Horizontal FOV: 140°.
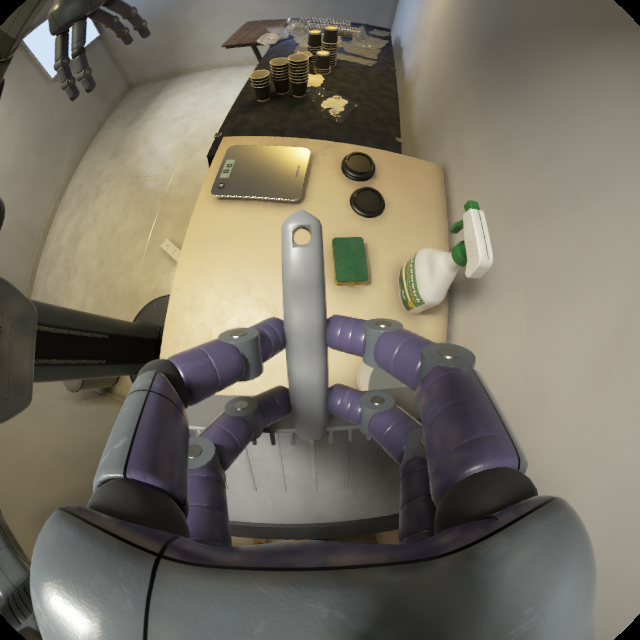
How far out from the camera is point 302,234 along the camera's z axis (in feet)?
1.772

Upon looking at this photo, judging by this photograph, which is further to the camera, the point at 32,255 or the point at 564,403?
the point at 32,255

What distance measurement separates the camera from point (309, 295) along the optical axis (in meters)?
0.125

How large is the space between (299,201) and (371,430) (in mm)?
540

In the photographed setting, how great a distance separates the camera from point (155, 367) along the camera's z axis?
0.080 metres

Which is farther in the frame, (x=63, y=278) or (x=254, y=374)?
(x=63, y=278)

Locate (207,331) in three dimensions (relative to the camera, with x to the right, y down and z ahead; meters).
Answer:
(-0.233, 0.024, 0.508)

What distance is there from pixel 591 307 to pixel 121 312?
2013 millimetres

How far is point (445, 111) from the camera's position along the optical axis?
0.536m

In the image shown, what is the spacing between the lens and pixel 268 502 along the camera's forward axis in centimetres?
22.0

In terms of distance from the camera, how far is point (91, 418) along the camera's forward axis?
87.8 cm

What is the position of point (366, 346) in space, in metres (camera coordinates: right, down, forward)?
(0.022, 0.013, 0.122)

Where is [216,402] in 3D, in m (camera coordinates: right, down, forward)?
(-0.079, 0.063, 0.183)

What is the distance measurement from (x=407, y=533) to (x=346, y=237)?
50.6 cm

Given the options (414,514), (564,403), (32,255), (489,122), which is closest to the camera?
(414,514)

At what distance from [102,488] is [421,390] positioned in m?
0.091

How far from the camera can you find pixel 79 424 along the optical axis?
0.765 m

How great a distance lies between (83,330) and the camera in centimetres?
60.9

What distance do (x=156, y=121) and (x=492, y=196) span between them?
274.4 centimetres

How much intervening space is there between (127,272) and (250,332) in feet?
6.072

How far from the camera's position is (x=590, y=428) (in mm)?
146

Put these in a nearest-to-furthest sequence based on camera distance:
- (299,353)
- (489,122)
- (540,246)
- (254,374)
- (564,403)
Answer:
(254,374) → (299,353) → (564,403) → (540,246) → (489,122)
